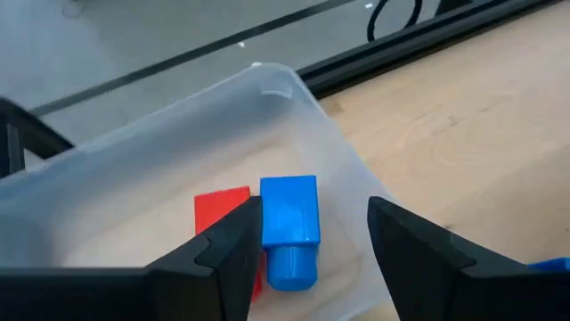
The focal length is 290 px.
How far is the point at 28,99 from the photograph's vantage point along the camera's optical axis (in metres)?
1.462

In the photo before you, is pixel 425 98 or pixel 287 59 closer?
pixel 425 98

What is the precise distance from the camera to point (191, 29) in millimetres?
1614

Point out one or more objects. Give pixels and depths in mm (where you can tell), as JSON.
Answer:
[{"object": "blue block", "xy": [289, 218], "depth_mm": 149}, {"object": "red block", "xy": [223, 209]}, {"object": "clear tray", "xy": [294, 106]}]

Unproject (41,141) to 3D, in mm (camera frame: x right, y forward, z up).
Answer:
(-197, 228, 18)

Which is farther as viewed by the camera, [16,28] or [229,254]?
[16,28]

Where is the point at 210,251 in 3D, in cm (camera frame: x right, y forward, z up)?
(-1.7, 6.6, -2.0)

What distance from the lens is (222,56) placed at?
4.947 feet

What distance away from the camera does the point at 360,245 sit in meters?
0.173

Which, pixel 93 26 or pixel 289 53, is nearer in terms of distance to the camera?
pixel 289 53

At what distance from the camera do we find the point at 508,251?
0.166 m

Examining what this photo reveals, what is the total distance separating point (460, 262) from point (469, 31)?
251 millimetres

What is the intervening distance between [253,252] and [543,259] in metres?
0.175

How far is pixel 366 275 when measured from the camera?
0.541ft

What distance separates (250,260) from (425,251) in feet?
0.160

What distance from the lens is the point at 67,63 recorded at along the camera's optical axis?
156.3 centimetres

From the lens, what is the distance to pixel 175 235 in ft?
0.598

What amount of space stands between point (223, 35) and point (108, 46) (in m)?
0.655
